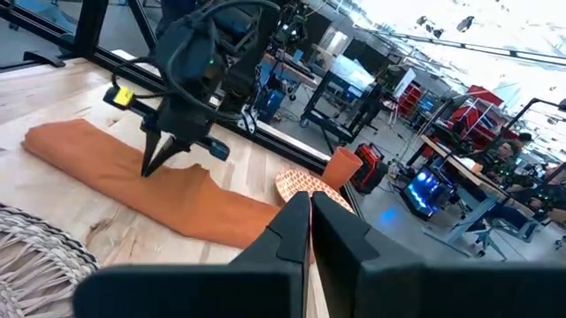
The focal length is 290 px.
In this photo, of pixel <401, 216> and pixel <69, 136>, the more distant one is pixel <401, 216>.
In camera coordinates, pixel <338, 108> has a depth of 3.82 metres.
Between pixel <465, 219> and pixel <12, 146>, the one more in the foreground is pixel <12, 146>.
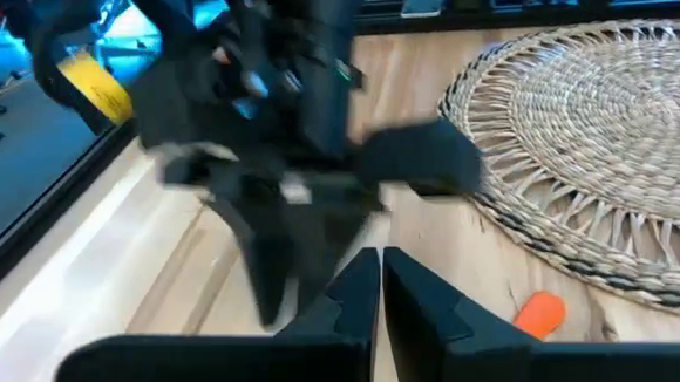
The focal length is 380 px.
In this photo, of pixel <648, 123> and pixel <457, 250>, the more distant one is pixel <648, 123>.
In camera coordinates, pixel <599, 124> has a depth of 0.33 metres.
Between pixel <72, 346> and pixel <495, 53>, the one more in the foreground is pixel <72, 346>.
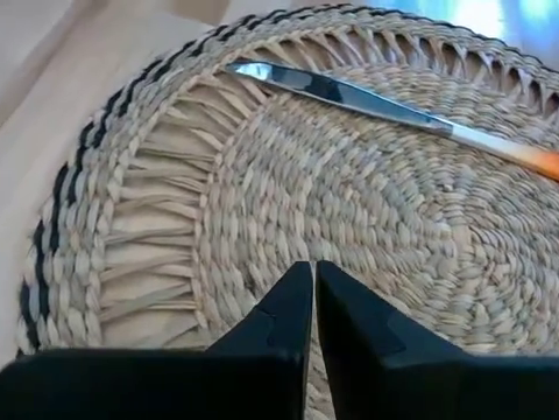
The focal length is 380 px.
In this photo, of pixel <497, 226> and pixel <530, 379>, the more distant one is pixel <497, 226>.
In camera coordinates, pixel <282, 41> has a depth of 0.24 metres.
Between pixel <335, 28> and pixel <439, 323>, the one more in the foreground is pixel <439, 323>.
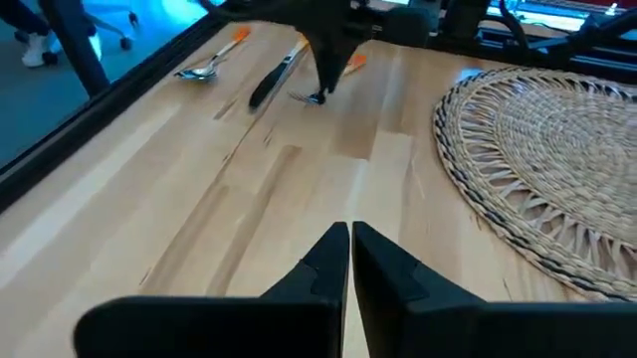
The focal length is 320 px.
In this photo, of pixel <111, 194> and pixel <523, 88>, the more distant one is pixel <523, 88>.
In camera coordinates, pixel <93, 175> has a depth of 0.28 metres.
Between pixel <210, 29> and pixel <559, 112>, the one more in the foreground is pixel <559, 112>.
